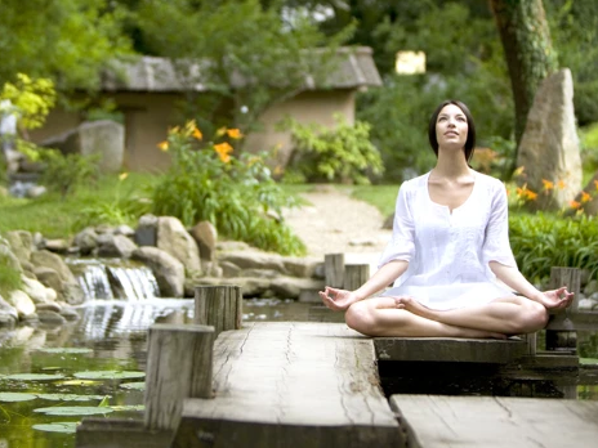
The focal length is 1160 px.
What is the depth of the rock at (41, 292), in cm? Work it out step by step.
Edges: (21, 280), (56, 302)
Real size ≈ 38.9 cm
Size in pixels = √((56 − 21)² + (302 − 280)²) = 41 px
Depth = focal length × real size ÷ size in pixels = 1160 × 38.9 ÷ 41 = 1100.6 cm
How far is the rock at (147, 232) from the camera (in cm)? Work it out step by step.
Edges: (146, 214), (146, 246)
Real size ≈ 36.4 cm
Size in pixels = 246 − 214 = 32 px
Depth = focal length × real size ÷ size in pixels = 1160 × 36.4 ÷ 32 = 1319.5 cm
